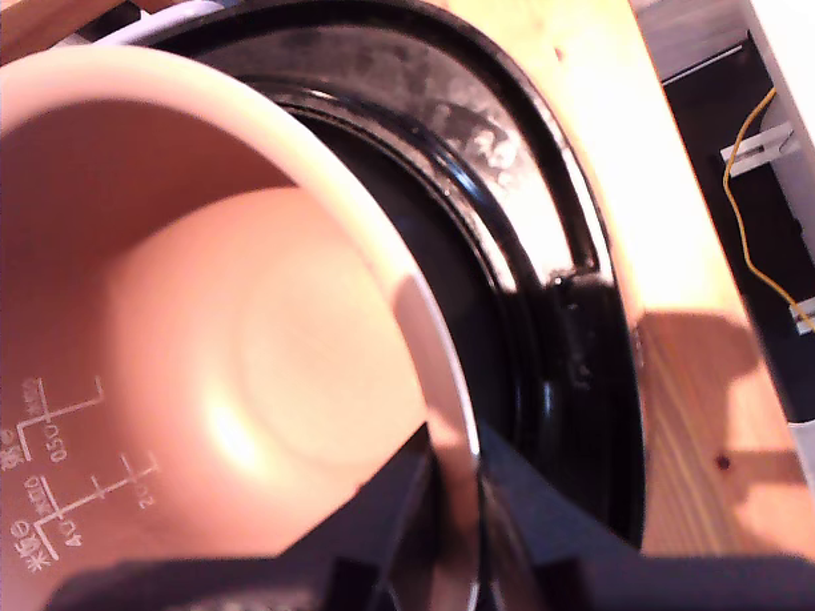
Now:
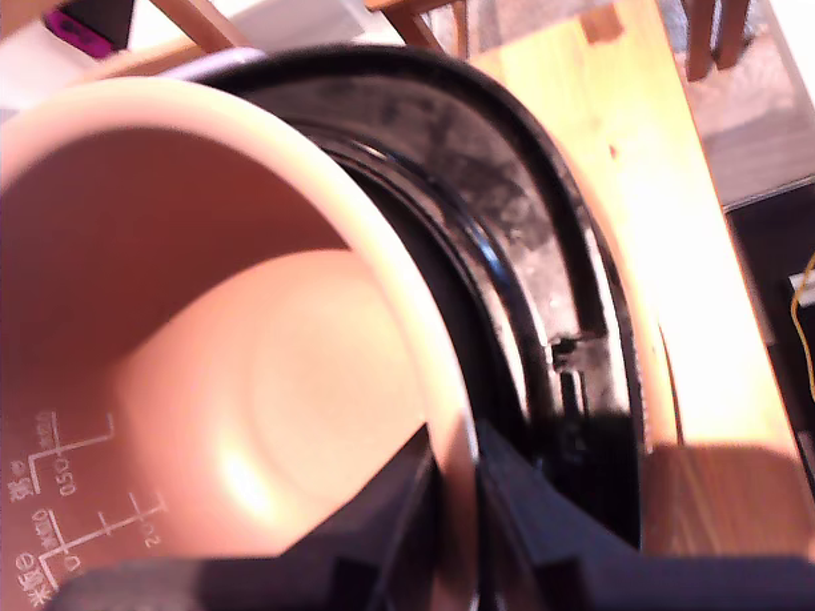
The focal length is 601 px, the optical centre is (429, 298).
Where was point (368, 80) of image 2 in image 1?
[335, 29]
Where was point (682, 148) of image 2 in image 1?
[628, 48]
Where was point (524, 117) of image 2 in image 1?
[503, 62]
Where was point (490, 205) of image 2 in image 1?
[477, 152]
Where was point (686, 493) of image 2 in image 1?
[653, 374]
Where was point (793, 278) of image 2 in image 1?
[723, 152]
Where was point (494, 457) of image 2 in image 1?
on the gripper
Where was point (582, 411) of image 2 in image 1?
[584, 342]
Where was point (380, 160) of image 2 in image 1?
[360, 114]
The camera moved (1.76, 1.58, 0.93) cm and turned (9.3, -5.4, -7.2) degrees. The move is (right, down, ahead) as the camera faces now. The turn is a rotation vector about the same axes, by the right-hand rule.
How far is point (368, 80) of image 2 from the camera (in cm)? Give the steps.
In image 1: (335, 29)
Lens distortion: small
With the camera's turn undone = (335, 29) rotated by (-9.3, 5.4, 7.2) degrees = (422, 135)
Disparity in y = 135 − 80 = 55 px
Pixels from centre = 135 − 298 = -163 px
Depth = (focal length × move down − pixels from centre × move ahead) ÷ disparity = (601 × 1.58 − (-163) × 0.93) ÷ 55 = (949.58 − (-151.59)) ÷ 55 = 1101.17 ÷ 55 = 20.0 cm
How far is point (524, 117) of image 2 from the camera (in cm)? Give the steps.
In image 1: (503, 62)
Lens distortion: small
With the camera's turn undone = (503, 62) rotated by (-9.3, 5.4, 7.2) degrees = (579, 180)
Disparity in y = 180 − 117 = 63 px
Pixels from centre = 180 − 298 = -118 px
Depth = (focal length × move down − pixels from centre × move ahead) ÷ disparity = (601 × 1.58 − (-118) × 0.93) ÷ 63 = (949.58 − (-109.74)) ÷ 63 = 1059.32 ÷ 63 = 16.8 cm
